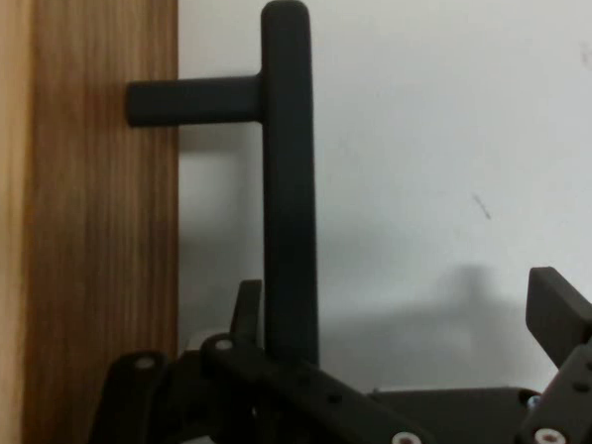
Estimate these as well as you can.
In this photo, of the spot at pixel column 387, row 222 and the spot at pixel column 205, row 363, the one closer to the camera is the spot at pixel column 205, row 363.
The spot at pixel column 200, row 233 is at a depth of 9.2 inches.
Along the camera's viewing axis, the spot at pixel column 443, row 162 is 8.8 inches out.
From the spot at pixel column 205, row 363 to the spot at pixel column 330, row 239 it is 4.0 inches.
Between the spot at pixel column 330, row 239 and the spot at pixel column 286, row 55, the more distant from the lens is the spot at pixel column 330, row 239.
